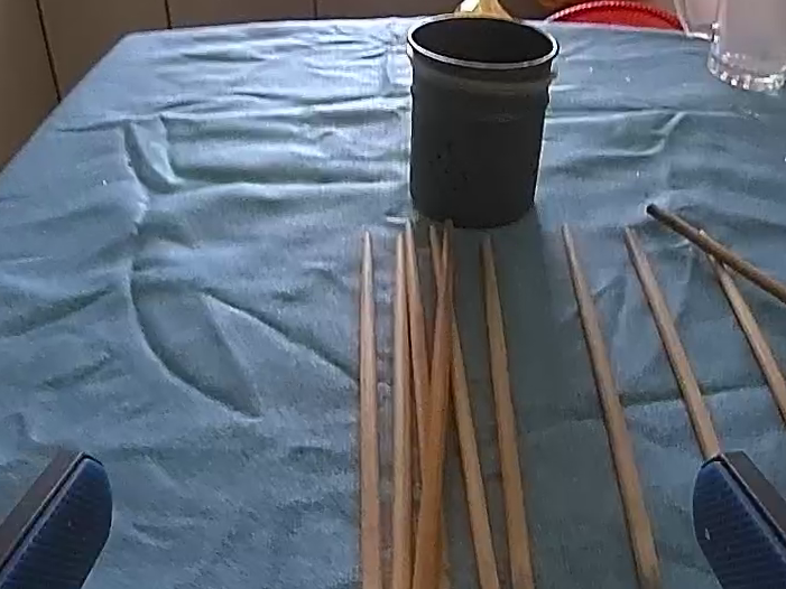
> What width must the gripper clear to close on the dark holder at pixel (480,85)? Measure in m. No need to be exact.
From the image, the width of the dark holder at pixel (480,85) is estimated at 0.07 meters.
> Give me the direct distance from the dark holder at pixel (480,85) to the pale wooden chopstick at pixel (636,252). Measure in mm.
The dark holder at pixel (480,85) and the pale wooden chopstick at pixel (636,252) sit about 127 millimeters from each other.
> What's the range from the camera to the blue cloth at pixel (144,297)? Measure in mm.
The camera sees the blue cloth at pixel (144,297) at a depth of 339 millimeters.
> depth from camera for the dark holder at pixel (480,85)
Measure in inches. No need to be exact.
The dark holder at pixel (480,85) appears at a camera distance of 13 inches.
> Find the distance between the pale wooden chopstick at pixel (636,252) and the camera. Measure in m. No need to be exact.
Seen from the camera, the pale wooden chopstick at pixel (636,252) lies at a depth of 0.37 meters.
